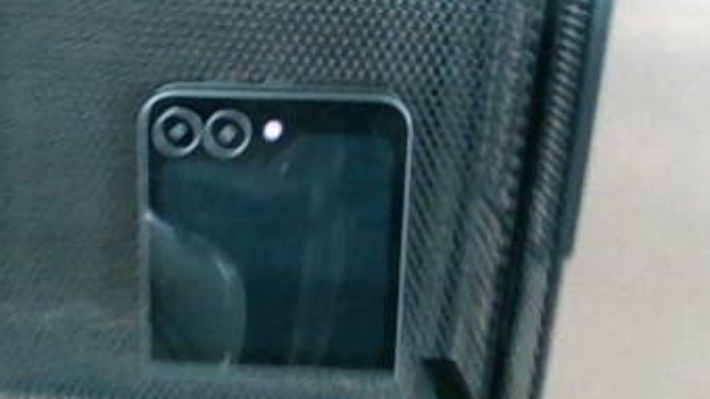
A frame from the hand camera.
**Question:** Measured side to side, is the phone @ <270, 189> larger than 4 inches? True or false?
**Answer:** False.

